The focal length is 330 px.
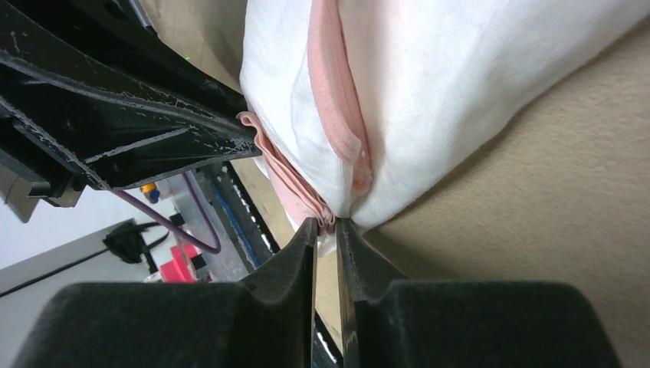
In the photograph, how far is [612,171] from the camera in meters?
0.06

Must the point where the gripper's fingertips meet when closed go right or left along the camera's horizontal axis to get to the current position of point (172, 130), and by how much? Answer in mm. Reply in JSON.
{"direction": "left", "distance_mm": 70}

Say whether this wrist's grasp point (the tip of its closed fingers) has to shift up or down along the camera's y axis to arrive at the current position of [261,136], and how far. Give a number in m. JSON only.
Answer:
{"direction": "up", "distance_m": 0.039}

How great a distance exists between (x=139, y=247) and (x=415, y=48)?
2831 millimetres

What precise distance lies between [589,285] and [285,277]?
7.0 cm

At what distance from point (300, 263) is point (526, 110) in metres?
0.07

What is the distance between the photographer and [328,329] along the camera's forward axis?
24.6 cm

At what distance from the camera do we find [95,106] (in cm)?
13.8

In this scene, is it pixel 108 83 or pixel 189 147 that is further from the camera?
pixel 189 147

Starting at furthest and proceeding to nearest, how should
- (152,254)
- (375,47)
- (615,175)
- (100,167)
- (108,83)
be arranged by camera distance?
(152,254)
(100,167)
(108,83)
(375,47)
(615,175)

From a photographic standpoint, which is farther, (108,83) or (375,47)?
(108,83)

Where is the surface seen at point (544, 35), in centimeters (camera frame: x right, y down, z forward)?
(3.5, -2.5, 5.4)

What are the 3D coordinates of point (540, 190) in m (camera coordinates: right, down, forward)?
(0.047, 0.000, 0.075)

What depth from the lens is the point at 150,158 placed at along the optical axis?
16.5 cm

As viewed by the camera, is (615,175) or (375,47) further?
(375,47)

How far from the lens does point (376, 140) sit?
0.10m

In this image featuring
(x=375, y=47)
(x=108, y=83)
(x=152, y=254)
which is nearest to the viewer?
(x=375, y=47)

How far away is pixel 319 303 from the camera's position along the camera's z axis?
0.24 metres

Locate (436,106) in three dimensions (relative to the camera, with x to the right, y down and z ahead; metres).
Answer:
(0.023, -0.018, 0.073)

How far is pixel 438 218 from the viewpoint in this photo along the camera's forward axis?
10.5 cm

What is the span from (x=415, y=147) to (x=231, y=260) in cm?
40.0

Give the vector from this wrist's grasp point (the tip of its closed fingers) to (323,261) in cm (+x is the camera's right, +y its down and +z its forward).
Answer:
(-0.3, 2.8, 5.0)

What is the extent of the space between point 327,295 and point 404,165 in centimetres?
14.9

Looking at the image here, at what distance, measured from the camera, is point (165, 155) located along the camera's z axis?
0.16m

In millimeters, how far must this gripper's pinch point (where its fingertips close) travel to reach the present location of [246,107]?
70

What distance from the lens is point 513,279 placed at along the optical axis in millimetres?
91
